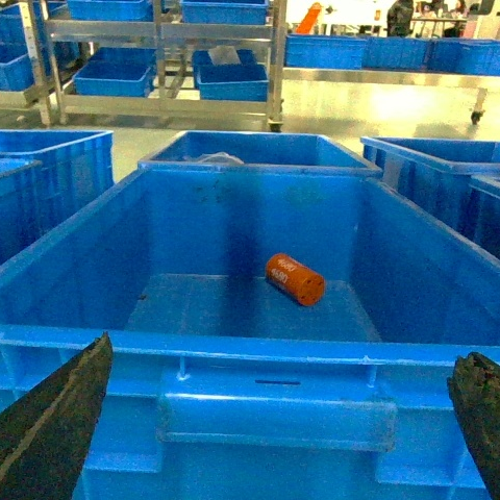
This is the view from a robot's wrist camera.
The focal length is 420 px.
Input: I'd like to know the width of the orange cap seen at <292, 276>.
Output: Approximately 41 mm
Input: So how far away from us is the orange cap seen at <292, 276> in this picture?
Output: Approximately 543 mm
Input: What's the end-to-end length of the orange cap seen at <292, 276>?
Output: Approximately 87 mm
